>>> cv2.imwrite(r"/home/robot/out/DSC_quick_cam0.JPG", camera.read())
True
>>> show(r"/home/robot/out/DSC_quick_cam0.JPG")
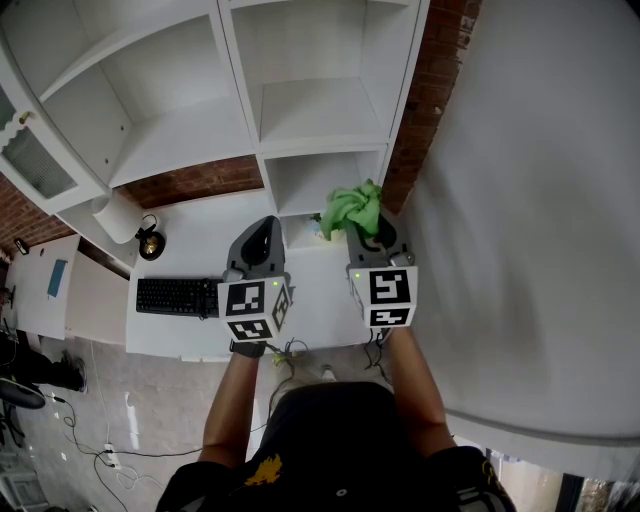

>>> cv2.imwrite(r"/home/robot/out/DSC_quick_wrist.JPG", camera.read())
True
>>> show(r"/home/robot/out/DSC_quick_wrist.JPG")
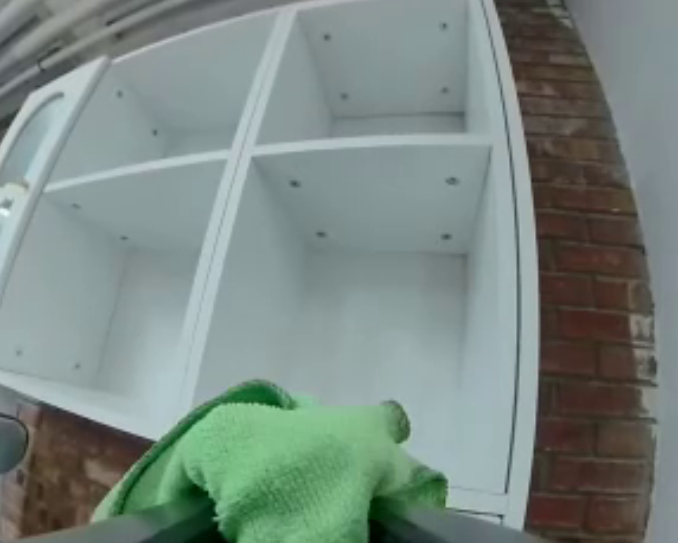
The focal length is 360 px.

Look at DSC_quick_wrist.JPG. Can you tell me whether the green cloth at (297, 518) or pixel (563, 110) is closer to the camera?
green cloth at (297, 518)
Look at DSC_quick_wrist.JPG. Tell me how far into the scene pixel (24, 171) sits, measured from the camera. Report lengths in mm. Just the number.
526
